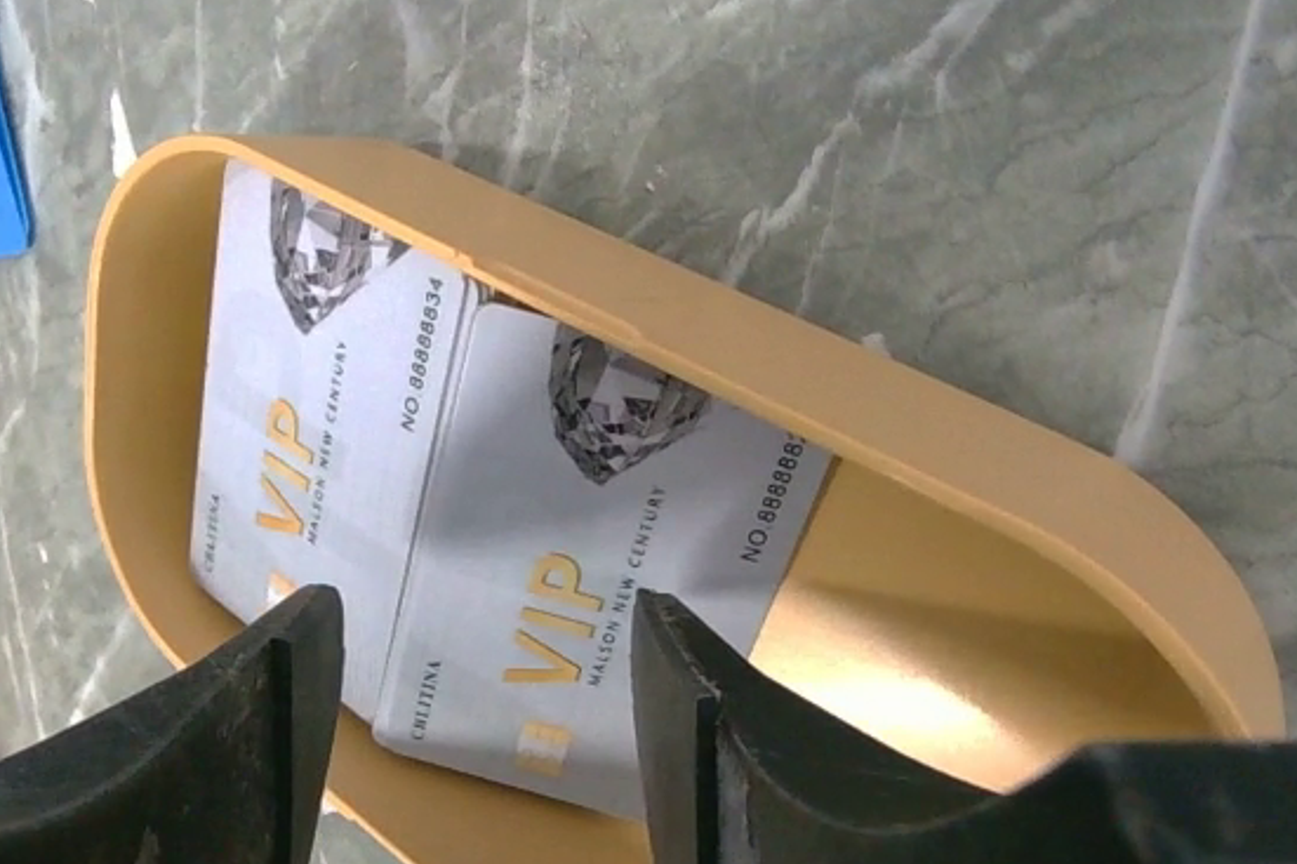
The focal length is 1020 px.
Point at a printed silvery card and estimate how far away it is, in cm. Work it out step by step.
Pixel: (620, 488)
Endpoints: (420, 518), (760, 620)
Size in the image = √((760 - 420)² + (620 - 518)²) = 355 px
Physical size ≈ 5.5 cm
Depth = focal length · physical size / size in the image = 1020 · 5.5 / 355 = 15.8 cm
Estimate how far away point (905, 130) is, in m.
0.134
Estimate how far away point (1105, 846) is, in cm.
3.5
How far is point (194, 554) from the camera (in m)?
0.202
